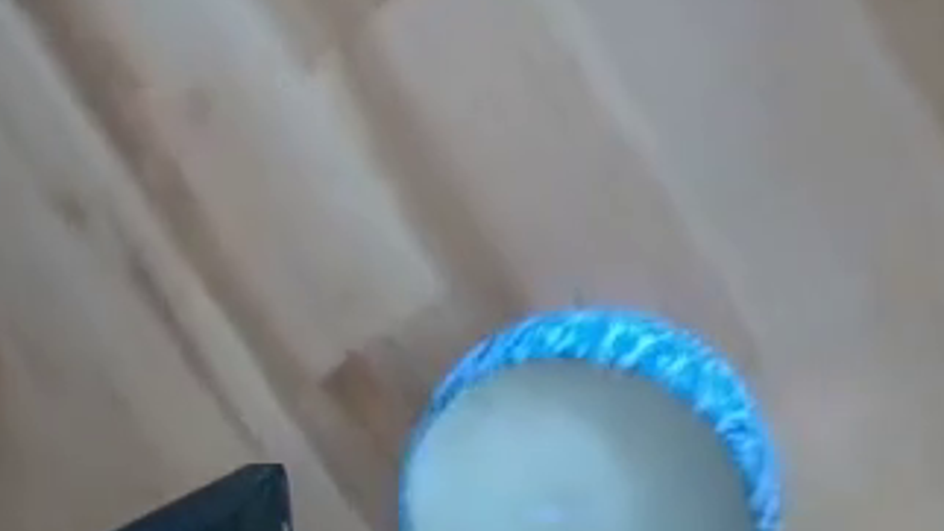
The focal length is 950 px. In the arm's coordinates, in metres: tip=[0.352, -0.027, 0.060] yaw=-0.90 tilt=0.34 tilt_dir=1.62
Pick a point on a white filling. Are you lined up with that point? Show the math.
White filling: pixel (587, 506)
Going straight down, the gripper lands at: (692, 419)
Offset right in the image ≈ -0.017 m
Offset up in the image ≈ -0.017 m
Image right, in the arm's axes = (cos(yaw), sin(yaw)) = (cos(-0.90), sin(-0.90)) = (0.622, -0.783)
Image up, in the arm's axes = (-sin(yaw), cos(yaw)) = (0.783, 0.622)
Move = offset right · image right + offset up · image up = -0.017 · (0.622, -0.783) + (-0.017) · (0.783, 0.622) = (-0.024, 0.003) m
Target = tip + move = (0.352, -0.027) + (-0.024, 0.003) = (0.328, -0.024) m
Distance to move = √((-0.024)² + 0.003²) = 0.024 m
Lined up (within 0.02 m)? 0.024 ≥ 0.02, so no
